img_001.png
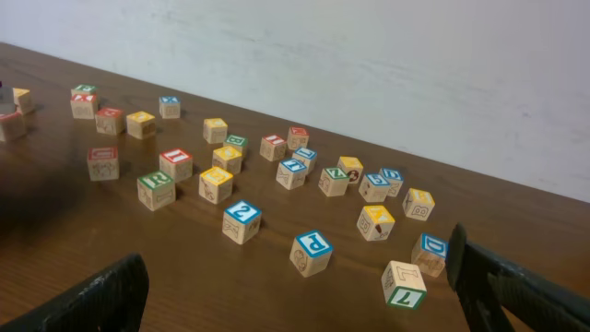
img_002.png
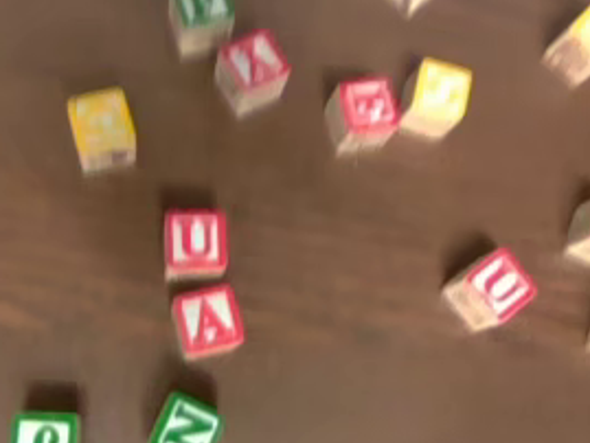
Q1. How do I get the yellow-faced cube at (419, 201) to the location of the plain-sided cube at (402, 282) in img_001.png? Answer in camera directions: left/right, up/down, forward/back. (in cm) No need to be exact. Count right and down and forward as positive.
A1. -7, 6, -13

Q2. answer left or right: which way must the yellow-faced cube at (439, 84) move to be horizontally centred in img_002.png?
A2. left

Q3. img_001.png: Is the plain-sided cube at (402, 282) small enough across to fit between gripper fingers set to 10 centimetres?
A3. Yes

